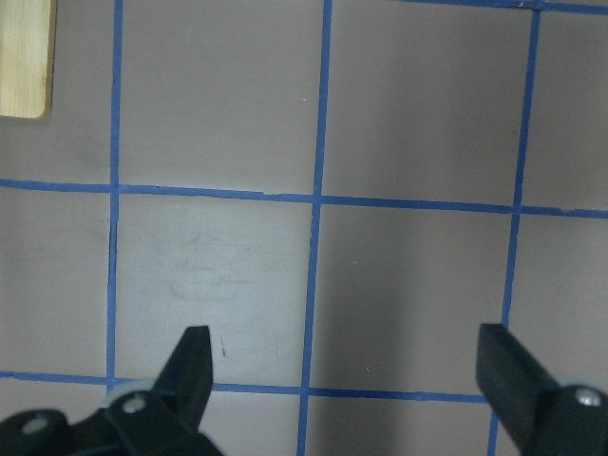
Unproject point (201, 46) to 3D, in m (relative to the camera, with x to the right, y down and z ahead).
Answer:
(-0.126, -0.206, 0.508)

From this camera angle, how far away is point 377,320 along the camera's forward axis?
539 mm

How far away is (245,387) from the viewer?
1.787 feet

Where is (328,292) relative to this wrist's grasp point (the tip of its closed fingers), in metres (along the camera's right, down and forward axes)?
(0.008, 0.040, 0.376)

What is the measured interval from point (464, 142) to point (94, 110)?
1.414 feet

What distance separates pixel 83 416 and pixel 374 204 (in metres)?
0.442

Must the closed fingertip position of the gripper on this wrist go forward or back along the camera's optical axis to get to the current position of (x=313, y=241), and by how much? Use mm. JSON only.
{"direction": "forward", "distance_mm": 370}

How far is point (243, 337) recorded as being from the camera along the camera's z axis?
539 mm

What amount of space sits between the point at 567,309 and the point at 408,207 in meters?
0.234

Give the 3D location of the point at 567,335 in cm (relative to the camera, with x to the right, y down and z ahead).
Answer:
(31.4, 13.5, 54.5)

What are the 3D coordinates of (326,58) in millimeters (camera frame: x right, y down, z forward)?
(17, -193, 511)

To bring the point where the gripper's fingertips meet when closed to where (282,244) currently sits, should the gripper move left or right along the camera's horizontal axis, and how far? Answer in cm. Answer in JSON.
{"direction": "left", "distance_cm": 4.6}

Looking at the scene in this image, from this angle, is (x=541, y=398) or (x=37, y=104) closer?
(x=541, y=398)

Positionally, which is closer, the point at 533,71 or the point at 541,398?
the point at 541,398

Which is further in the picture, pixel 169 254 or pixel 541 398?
pixel 169 254

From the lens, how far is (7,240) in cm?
52.5

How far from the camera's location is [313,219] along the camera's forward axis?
20.75 inches

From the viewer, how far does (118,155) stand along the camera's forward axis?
1.698 feet

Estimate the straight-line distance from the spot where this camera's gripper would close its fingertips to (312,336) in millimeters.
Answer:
393

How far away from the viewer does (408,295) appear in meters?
0.537

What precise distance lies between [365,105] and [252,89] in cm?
13.2

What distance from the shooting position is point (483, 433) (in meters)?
0.555

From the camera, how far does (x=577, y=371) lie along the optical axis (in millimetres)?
549

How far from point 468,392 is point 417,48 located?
0.419 m

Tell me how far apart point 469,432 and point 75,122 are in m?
0.606
